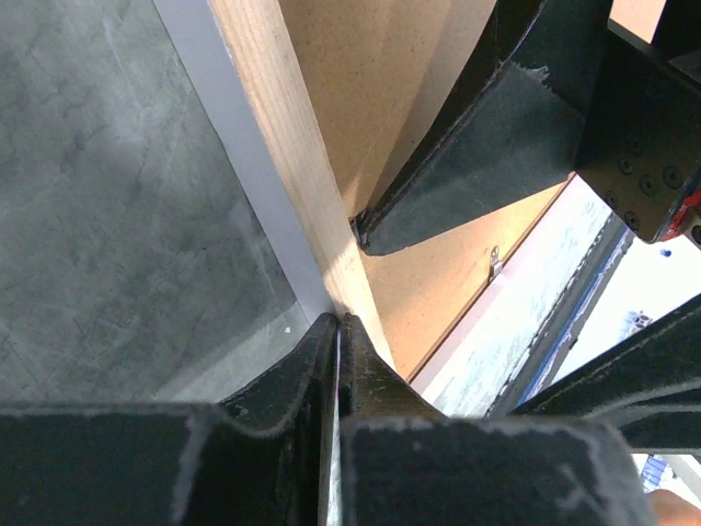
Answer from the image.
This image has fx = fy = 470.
At what distance from the camera does pixel (295, 152) appear? about 10.9 cm
At what distance from the camera does pixel (593, 275) appear? about 46.2 cm
At what distance from the camera does pixel (332, 130) appear? about 13.3 cm
At what distance from the camera does pixel (181, 236) appear? about 11.9 cm
At what distance from the camera does pixel (569, 83) appear? about 13.3 cm
